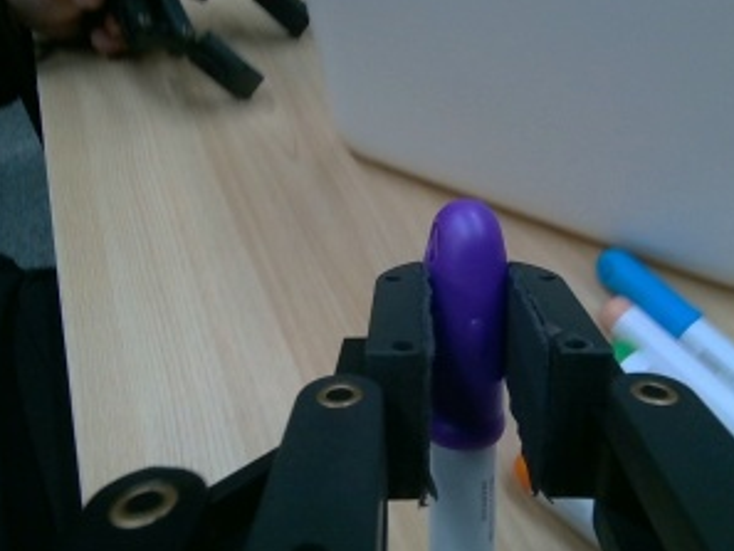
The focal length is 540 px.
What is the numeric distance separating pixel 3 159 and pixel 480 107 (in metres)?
1.47

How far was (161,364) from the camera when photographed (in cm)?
22.6

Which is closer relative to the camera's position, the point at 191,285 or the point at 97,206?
the point at 191,285

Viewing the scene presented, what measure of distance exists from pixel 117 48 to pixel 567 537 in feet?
1.28

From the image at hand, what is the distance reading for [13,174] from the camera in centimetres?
131.9

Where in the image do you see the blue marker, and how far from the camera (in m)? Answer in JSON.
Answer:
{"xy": [690, 327], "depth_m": 0.193}

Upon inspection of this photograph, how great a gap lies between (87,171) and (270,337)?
160mm

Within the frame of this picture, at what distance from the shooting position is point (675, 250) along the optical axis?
0.21m

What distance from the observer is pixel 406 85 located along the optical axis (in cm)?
22.7

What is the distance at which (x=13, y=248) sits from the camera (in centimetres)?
116.8

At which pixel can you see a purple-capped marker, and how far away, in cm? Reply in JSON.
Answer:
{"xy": [465, 332], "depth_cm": 9.4}

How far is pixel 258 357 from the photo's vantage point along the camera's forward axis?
0.733ft

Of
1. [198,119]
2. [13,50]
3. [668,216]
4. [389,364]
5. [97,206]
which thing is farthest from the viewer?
[13,50]

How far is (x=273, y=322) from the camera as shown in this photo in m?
0.23

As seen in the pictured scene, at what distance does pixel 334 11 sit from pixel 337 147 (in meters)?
0.09

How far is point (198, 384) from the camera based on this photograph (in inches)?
8.59

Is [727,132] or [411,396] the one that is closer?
[411,396]

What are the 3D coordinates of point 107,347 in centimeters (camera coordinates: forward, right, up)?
(23.3, -10.6, -3.0)

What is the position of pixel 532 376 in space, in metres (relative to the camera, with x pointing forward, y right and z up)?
(0.078, 0.025, -0.015)
